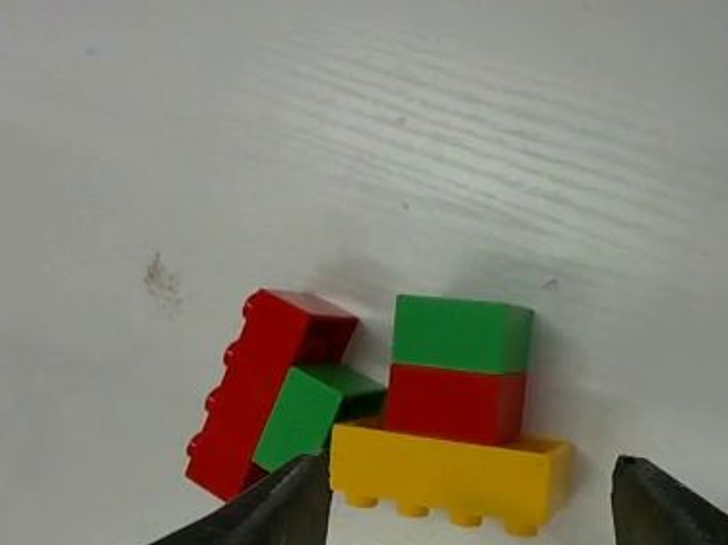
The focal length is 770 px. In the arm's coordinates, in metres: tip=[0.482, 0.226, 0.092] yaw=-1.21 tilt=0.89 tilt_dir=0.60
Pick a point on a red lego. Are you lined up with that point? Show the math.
Red lego: pixel (290, 328)
Where the gripper would land if lowered straight down: (530, 444)
Gap right in the image ≈ -0.069 m
Gap up in the image ≈ 0.032 m
Image right, in the arm's axes = (cos(yaw), sin(yaw)) = (cos(-1.21), sin(-1.21)) = (0.353, -0.936)
Image up, in the arm's axes = (-sin(yaw), cos(yaw)) = (0.936, 0.353)
Move = gap right · image right + gap up · image up = -0.069 · (0.353, -0.936) + 0.032 · (0.936, 0.353) = (0.006, 0.076) m
Target = tip + move = (0.482, 0.226) + (0.006, 0.076) = (0.488, 0.302) m
Length of the move = √(0.006² + 0.076²) = 0.076 m
Lined up (within 0.02 m)? 0.076 ≥ 0.02, so no
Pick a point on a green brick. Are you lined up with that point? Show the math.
Green brick: pixel (459, 334)
Where the gripper would land if lowered straight down: (530, 444)
Gap right in the image ≈ -0.019 m
Gap up in the image ≈ 0.030 m
Image right, in the arm's axes = (cos(yaw), sin(yaw)) = (cos(-1.21), sin(-1.21)) = (0.353, -0.936)
Image up, in the arm's axes = (-sin(yaw), cos(yaw)) = (0.936, 0.353)
Move = gap right · image right + gap up · image up = -0.019 · (0.353, -0.936) + 0.030 · (0.936, 0.353) = (0.021, 0.028) m
Target = tip + move = (0.482, 0.226) + (0.021, 0.028) = (0.503, 0.254) m
Length of the move = √(0.021² + 0.028²) = 0.035 m
Lined up (within 0.02 m)? 0.035 ≥ 0.02, so no
